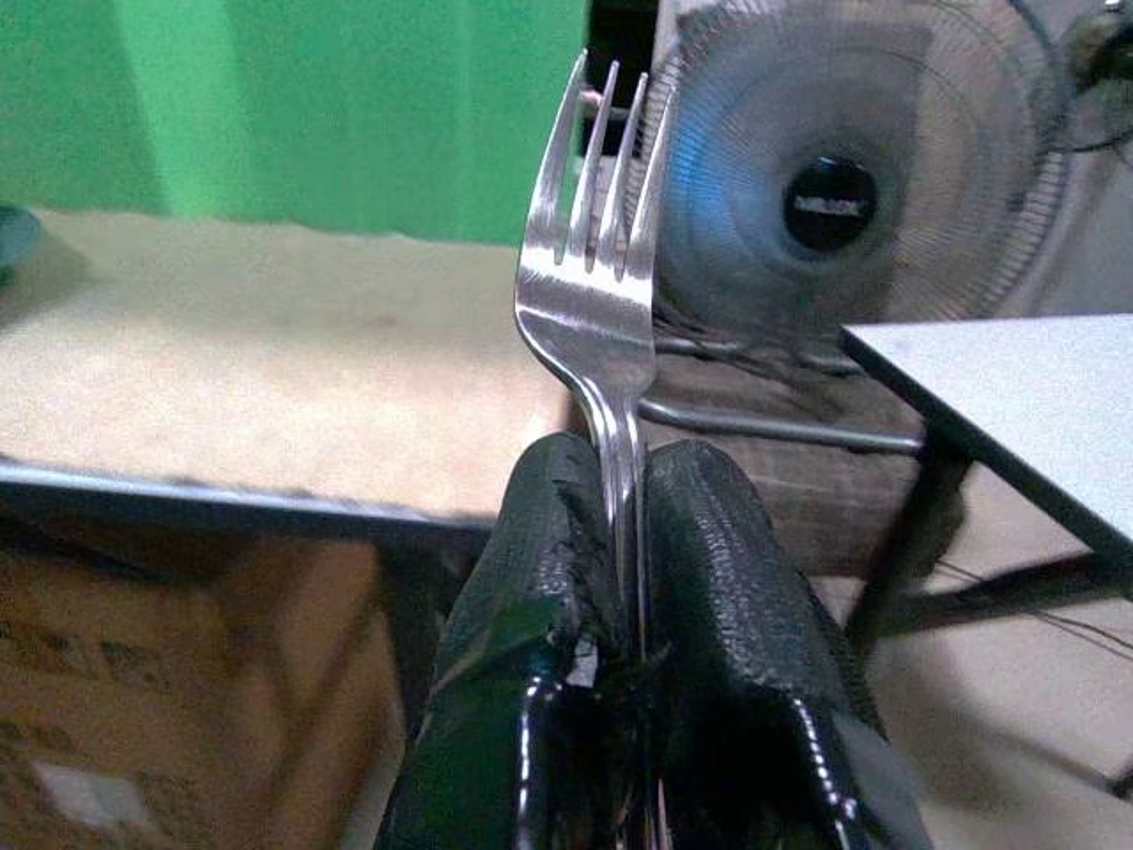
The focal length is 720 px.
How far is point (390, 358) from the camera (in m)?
0.400
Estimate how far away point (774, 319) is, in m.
0.861
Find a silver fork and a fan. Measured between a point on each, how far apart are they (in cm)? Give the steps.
Silver fork: at (585, 309), depth: about 12.6 cm
Fan: at (868, 167), depth: about 74.2 cm
Difference in the image plane: about 39.0 cm
Depth difference = 74.2 - 12.6 = 61.6 cm
Straight-line distance = sqrt(difference in the image plane^2 + depth difference^2) = sqrt(39.0^2 + 61.6^2) = 72.9 cm
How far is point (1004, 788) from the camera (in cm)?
92.7
